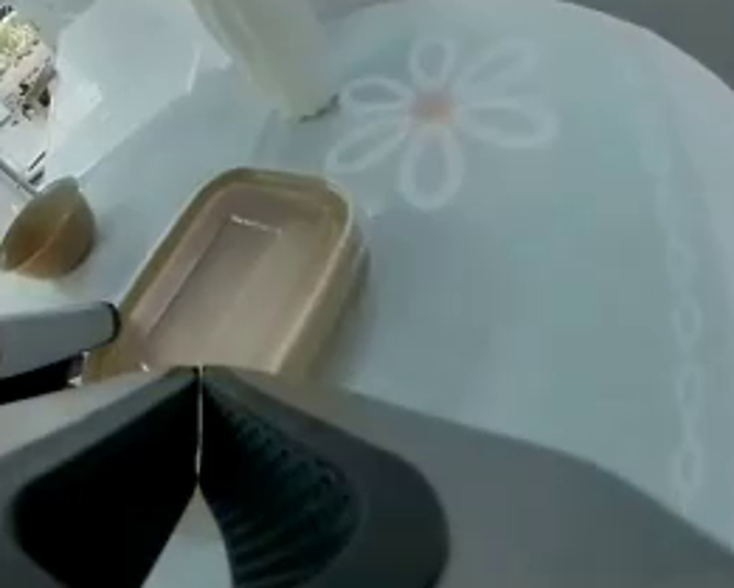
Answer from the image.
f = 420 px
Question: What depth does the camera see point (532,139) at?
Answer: 237mm

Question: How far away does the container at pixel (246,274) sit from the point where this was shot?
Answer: 229mm

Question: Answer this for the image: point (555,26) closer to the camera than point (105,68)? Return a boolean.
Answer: true

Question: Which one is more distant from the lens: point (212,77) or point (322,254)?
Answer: point (212,77)

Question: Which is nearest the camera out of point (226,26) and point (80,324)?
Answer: point (80,324)

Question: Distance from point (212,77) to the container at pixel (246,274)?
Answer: 304mm

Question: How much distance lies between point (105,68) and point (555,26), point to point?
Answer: 1187mm

